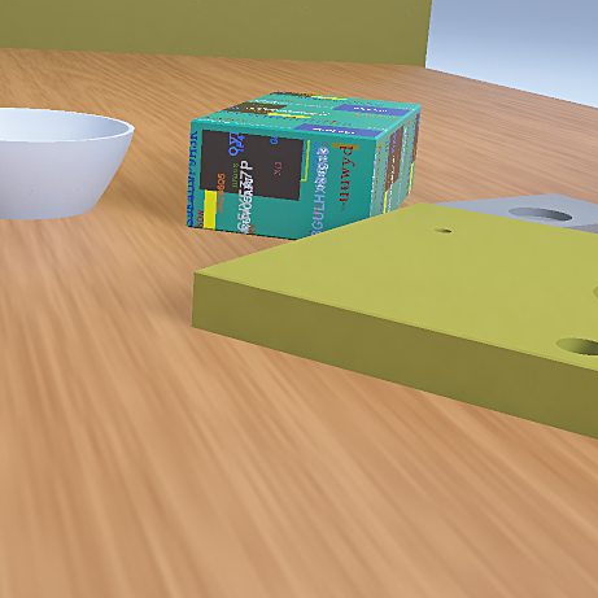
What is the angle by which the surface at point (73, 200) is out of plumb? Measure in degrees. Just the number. 31
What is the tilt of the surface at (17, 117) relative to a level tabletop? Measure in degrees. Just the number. 74
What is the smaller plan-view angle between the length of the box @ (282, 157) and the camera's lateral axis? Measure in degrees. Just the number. 77
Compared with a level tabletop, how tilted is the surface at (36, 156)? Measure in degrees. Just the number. 72
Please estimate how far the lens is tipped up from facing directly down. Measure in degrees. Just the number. 74
